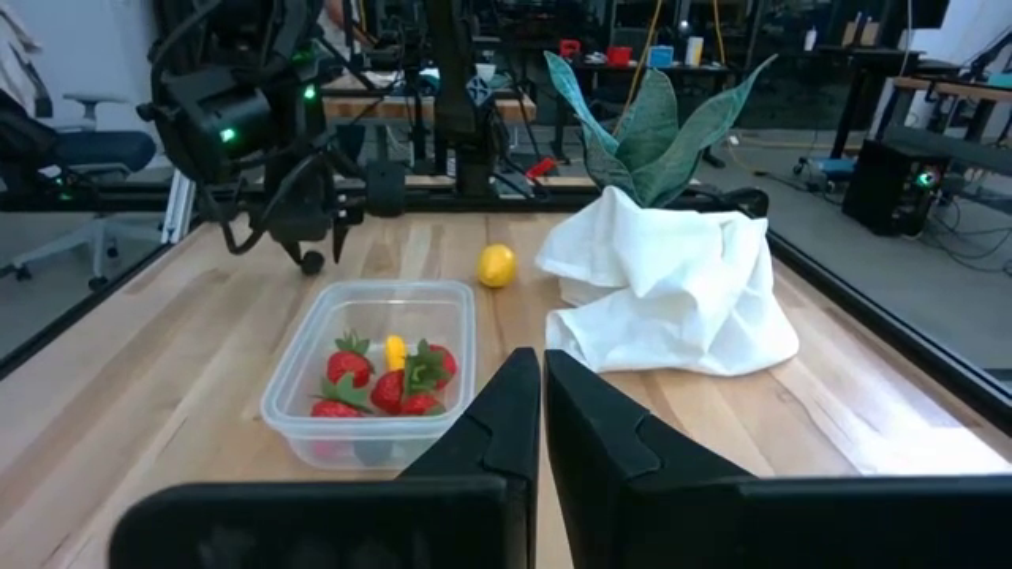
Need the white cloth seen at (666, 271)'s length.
7.1 inches.
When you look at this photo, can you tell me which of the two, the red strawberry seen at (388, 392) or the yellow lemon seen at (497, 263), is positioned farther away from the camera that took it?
The yellow lemon.
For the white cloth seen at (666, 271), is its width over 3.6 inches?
Yes.
